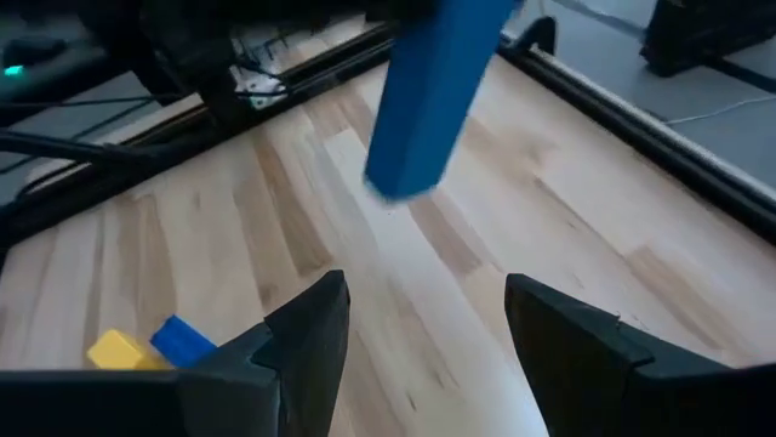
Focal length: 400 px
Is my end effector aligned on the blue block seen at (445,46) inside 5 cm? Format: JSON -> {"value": false}
